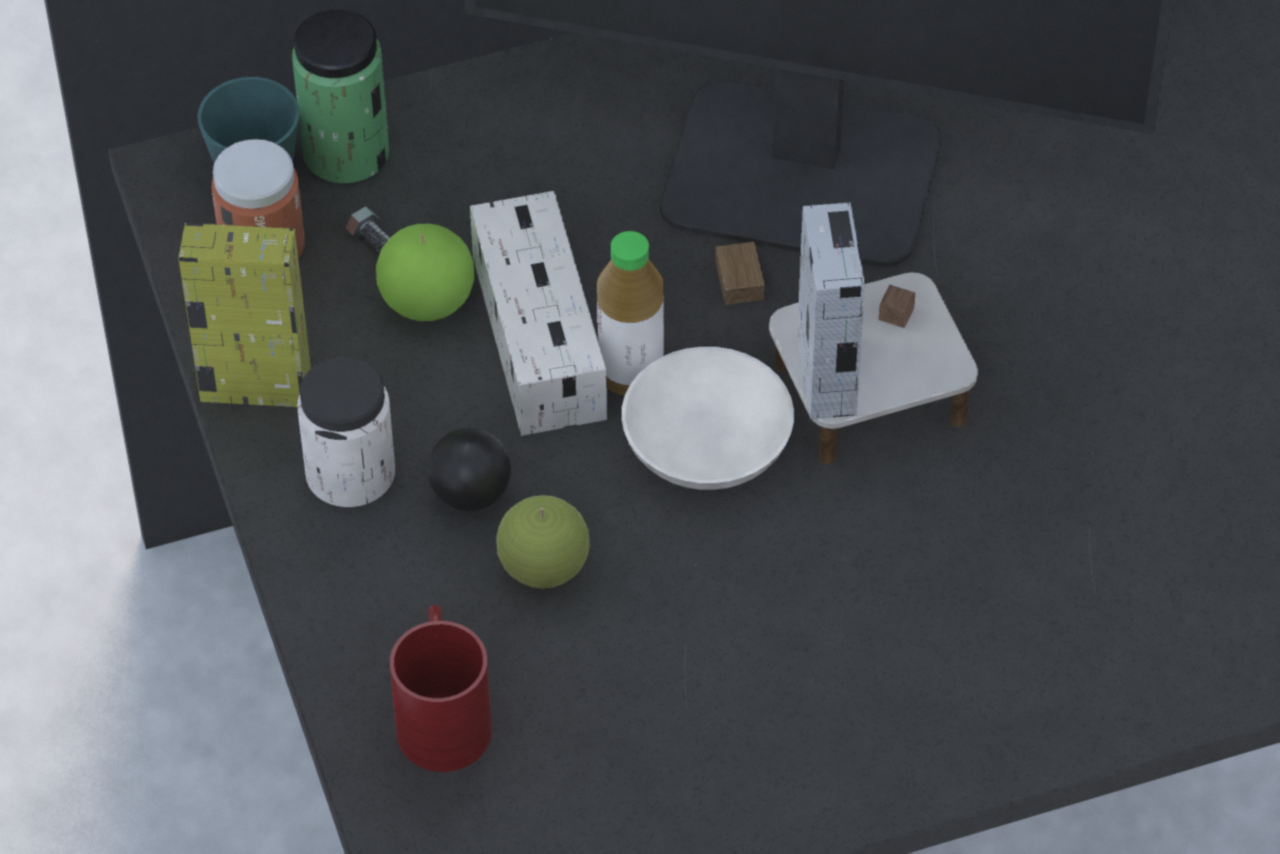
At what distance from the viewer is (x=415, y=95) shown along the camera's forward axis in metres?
3.410

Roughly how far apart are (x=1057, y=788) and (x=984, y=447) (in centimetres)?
32.8

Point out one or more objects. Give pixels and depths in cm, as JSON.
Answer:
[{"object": "bottle", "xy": [629, 311], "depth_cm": 311.9}, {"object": "block", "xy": [739, 273], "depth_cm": 325.8}]

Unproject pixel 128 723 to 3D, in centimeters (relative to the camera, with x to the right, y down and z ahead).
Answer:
(-52.6, 30.5, 400.7)

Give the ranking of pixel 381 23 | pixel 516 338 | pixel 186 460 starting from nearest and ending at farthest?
pixel 516 338, pixel 381 23, pixel 186 460

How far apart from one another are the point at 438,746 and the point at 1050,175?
2.584ft

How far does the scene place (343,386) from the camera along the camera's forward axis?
3.069 m

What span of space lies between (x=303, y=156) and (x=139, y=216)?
5.92 inches

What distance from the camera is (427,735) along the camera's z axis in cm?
294.7

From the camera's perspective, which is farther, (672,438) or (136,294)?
(136,294)

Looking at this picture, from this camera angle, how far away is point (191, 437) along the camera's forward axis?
158.24 inches

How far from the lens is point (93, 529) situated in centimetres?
415.7

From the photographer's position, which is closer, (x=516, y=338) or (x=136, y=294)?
(x=516, y=338)

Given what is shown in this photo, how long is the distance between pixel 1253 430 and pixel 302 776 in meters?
1.205

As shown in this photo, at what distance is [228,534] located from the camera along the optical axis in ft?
13.622

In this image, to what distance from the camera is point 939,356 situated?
3153mm

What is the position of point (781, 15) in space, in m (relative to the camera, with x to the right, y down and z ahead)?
(0.116, -0.337, 3.193)

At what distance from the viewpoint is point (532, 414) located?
3.162 m
